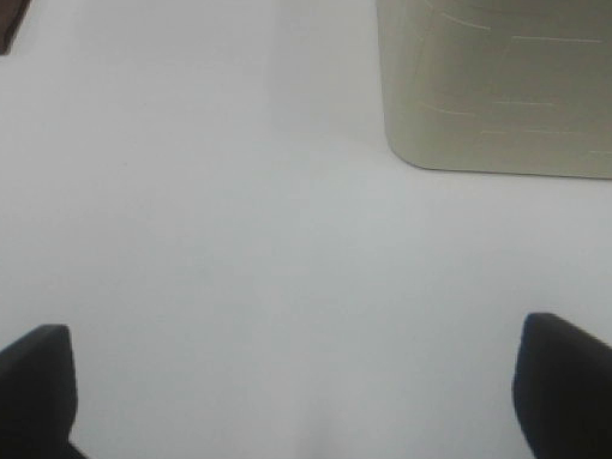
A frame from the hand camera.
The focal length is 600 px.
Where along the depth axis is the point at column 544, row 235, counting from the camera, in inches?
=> Somewhere near 15.8 inches.
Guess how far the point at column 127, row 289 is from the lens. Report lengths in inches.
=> Depth: 14.4 inches.
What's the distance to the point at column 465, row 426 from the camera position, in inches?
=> About 13.2 inches.
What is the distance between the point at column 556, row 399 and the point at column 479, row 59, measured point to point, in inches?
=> Straight line: 10.0 inches.
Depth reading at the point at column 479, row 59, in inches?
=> It's 12.8 inches away.
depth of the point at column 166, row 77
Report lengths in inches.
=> It's about 18.1 inches away.
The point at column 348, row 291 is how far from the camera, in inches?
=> Depth: 14.7 inches.
